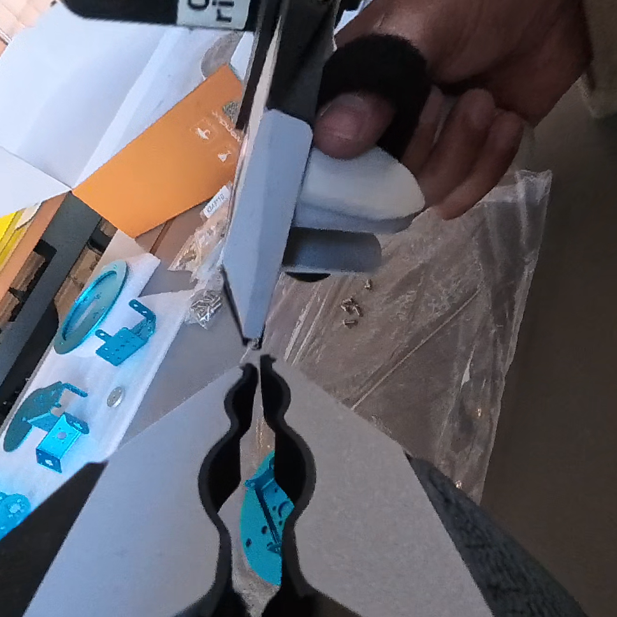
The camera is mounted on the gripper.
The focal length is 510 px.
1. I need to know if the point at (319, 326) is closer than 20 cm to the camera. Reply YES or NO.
NO.
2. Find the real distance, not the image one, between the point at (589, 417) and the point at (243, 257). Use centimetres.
13.1
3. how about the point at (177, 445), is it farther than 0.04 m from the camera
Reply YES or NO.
YES.
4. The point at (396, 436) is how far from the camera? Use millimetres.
228
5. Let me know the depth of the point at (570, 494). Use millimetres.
170
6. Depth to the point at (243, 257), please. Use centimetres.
15.7
